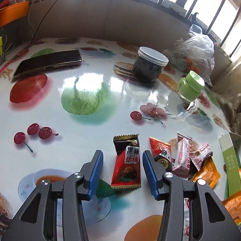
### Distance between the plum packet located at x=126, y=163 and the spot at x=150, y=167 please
approx. 3.0 cm

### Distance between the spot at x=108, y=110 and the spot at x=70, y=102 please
approx. 5.8 cm

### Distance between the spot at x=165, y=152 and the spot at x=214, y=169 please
approx. 14.0 cm

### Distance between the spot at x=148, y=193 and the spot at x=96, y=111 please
approx. 12.9 cm

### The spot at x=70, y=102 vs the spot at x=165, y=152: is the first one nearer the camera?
no

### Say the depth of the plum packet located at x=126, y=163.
approx. 11.0 cm

